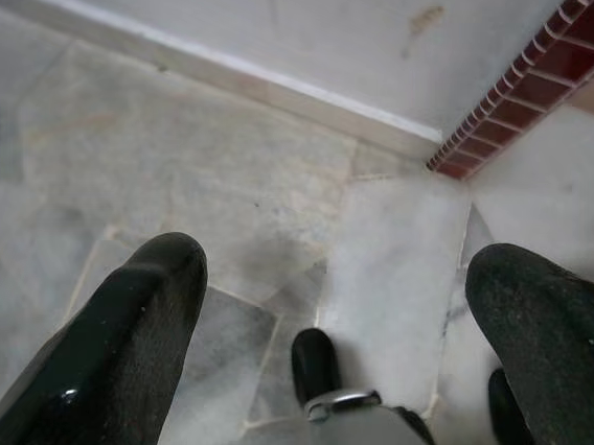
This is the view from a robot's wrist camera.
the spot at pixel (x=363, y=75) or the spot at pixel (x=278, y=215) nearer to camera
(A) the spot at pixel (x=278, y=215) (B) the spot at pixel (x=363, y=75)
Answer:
B
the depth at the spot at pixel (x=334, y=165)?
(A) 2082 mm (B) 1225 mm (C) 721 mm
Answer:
C
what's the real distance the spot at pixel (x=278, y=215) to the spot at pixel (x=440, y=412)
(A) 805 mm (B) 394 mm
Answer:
B
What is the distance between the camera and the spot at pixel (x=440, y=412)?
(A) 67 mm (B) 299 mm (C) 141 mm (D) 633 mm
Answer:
D
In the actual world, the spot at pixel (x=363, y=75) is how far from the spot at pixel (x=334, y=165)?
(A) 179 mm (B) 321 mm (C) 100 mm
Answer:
A
